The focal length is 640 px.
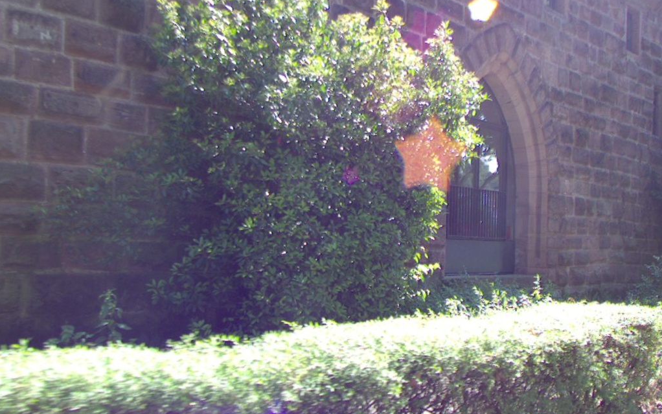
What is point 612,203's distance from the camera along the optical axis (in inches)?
678

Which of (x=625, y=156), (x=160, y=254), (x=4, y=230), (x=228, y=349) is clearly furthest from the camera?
(x=625, y=156)

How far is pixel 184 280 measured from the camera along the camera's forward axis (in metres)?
6.99

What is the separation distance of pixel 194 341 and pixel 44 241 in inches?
79.1

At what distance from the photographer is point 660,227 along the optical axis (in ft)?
63.6

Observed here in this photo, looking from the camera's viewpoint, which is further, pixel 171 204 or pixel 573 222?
pixel 573 222

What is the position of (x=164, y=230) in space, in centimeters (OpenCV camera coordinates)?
(-215, 29, 818)

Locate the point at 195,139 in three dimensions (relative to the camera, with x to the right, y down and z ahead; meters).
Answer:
(-1.80, -0.85, 8.49)

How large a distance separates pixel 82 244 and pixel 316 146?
9.66ft

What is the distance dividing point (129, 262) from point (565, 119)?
1152 centimetres

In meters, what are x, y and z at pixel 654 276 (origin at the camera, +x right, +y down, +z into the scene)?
(7.87, 1.65, 15.99)

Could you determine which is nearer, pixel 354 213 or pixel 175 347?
pixel 354 213

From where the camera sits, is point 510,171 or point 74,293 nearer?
point 74,293

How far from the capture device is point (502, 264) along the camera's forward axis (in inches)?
579

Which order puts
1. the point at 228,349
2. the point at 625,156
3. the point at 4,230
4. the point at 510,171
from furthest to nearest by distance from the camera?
1. the point at 625,156
2. the point at 510,171
3. the point at 228,349
4. the point at 4,230

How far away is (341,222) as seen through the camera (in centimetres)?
738

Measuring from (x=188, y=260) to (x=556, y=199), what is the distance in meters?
10.7

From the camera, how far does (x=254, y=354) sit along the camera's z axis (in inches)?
277

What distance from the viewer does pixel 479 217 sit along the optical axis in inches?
556

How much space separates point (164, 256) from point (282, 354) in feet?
6.42

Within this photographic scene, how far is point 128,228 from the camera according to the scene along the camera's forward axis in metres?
6.95

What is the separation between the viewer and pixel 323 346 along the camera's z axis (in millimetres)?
8374

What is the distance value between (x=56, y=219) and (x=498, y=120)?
37.3 feet
